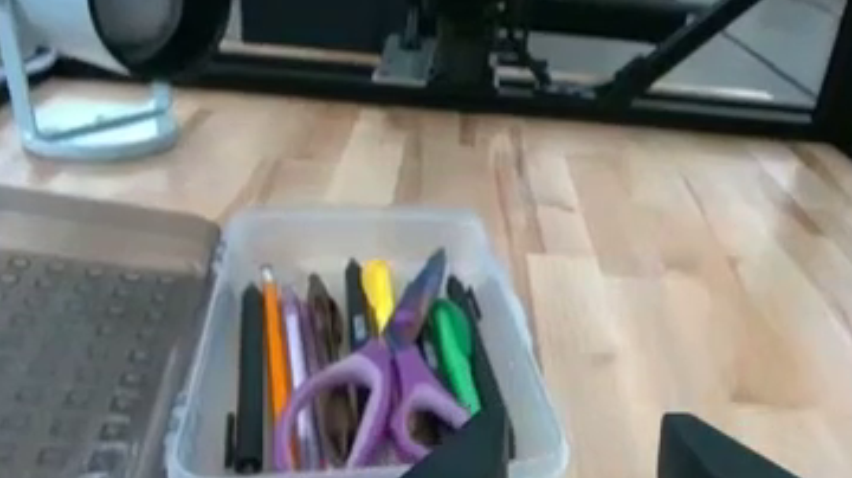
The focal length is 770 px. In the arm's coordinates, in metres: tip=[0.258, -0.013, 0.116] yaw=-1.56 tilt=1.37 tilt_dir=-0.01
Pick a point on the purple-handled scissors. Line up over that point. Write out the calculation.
Purple-handled scissors: pixel (372, 384)
Spot straight below the gripper: below the picture
Offset right in the picture ≈ -0.055 m
Offset up in the picture ≈ 0.163 m
Picture right, in the arm's axes = (cos(yaw), sin(yaw)) = (cos(-1.56), sin(-1.56)) = (0.011, -1.000)
Picture up, in the arm's axes = (-sin(yaw), cos(yaw)) = (1.000, 0.011)
Move = offset right × picture right + offset up × picture up = -0.055 × (0.011, -1.000) + 0.163 × (1.000, 0.011) = (0.162, 0.057) m
Target = tip + move = (0.258, -0.013) + (0.162, 0.057) = (0.420, 0.044) m
Distance to move = √(0.162² + 0.057²) = 0.172 m
Lined up before the move (within 0.02 m)? 0.172 ≥ 0.02, so no
